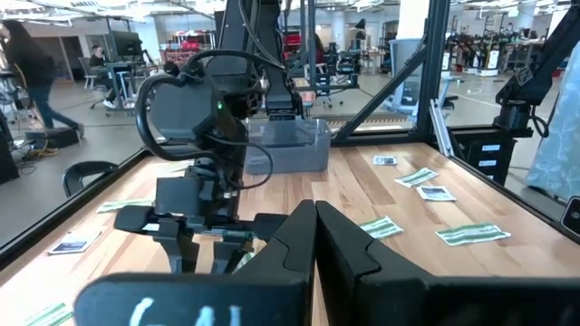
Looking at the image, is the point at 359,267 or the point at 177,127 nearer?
the point at 359,267

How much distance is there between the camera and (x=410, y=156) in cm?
68.9

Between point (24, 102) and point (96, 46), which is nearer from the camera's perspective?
point (24, 102)

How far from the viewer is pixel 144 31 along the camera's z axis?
13.263ft

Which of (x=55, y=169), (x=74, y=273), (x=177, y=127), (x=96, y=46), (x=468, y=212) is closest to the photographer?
(x=177, y=127)

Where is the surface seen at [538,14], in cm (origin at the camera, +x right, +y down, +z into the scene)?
(309.6, -190.2, 364.8)

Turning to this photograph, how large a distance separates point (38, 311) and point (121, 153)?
3726 mm

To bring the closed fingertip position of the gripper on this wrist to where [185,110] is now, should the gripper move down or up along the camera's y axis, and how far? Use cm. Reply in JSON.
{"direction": "up", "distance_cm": 6.8}

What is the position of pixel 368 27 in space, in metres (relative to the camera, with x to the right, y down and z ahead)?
(1.039, -1.890, 3.974)

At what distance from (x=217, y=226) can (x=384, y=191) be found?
1.105 feet

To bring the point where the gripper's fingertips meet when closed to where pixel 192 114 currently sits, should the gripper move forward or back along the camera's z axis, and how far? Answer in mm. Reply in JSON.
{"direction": "forward", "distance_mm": 145}

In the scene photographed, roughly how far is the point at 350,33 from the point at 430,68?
11.981ft

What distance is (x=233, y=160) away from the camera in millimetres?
315

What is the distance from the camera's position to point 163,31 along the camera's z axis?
13.241 feet

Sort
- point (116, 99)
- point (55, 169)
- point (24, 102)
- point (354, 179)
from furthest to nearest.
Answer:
1. point (116, 99)
2. point (24, 102)
3. point (55, 169)
4. point (354, 179)

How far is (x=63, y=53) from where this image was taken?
3.941m

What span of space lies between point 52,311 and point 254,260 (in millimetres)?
374

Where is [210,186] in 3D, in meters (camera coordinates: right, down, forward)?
(-0.075, 0.018, 0.271)

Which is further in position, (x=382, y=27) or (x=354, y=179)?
(x=382, y=27)

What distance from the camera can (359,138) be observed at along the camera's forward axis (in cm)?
78.9

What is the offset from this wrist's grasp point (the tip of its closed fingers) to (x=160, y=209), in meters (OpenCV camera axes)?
(-0.131, 0.021, 0.160)

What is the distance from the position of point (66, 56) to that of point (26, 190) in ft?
7.261

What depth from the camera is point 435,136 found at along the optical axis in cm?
77.5

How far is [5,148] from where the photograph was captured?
9.967 feet

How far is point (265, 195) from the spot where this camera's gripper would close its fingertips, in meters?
0.431

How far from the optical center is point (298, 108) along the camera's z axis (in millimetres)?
717

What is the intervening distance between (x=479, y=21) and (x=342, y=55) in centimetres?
197.9
